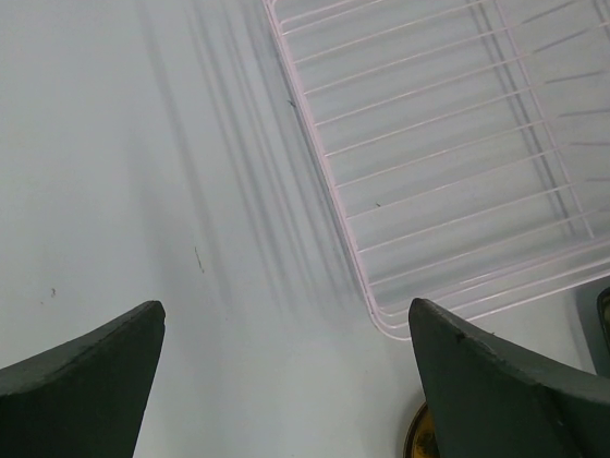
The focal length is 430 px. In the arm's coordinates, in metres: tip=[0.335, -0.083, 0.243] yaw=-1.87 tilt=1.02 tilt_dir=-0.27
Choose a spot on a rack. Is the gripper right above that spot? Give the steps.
Rack: at (468, 118)
Going straight down, the gripper lands at: (299, 304)
Error right in the image ≈ 0.157 m
Error up in the image ≈ 0.167 m
Image right, in the arm's axes = (cos(yaw), sin(yaw)) = (cos(-1.87), sin(-1.87)) = (-0.295, -0.956)
Image up, in the arm's axes = (-sin(yaw), cos(yaw)) = (0.956, -0.295)
Move = error right × image right + error up × image up = 0.157 × (-0.295, -0.956) + 0.167 × (0.956, -0.295) = (0.113, -0.199) m
Target = tip + move = (0.335, -0.083) + (0.113, -0.199) = (0.448, -0.282) m
Length of the move = √(0.113² + (-0.199)²) = 0.229 m
Lined up (within 0.02 m)? 0.229 ≥ 0.02, so no
